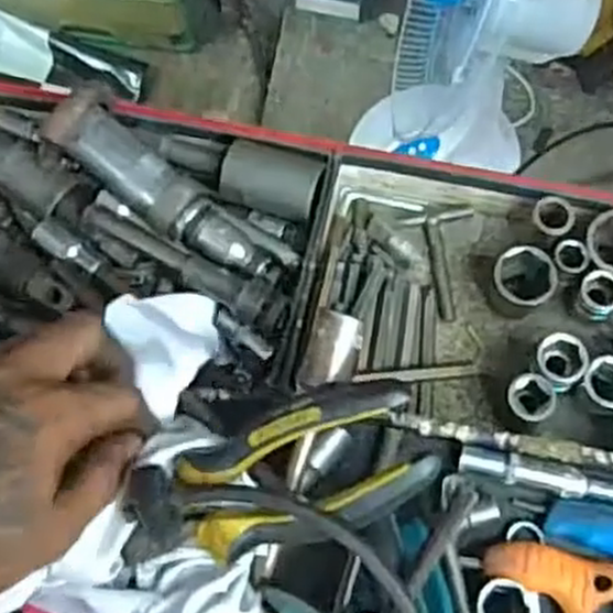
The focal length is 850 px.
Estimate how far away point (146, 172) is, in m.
0.438
